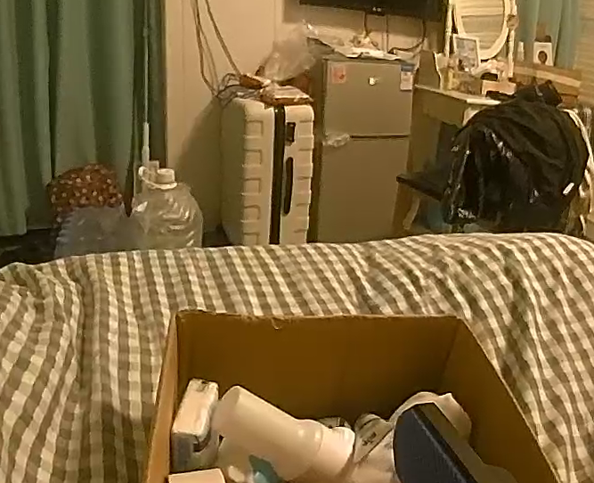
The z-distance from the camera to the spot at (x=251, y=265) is 0.600 m.
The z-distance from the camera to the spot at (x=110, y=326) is 0.464 m.
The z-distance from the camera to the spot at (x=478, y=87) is 2.044 m.
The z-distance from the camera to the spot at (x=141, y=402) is 0.387 m.
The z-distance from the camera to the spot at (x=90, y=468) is 0.321 m.
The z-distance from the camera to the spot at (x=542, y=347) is 0.473 m.
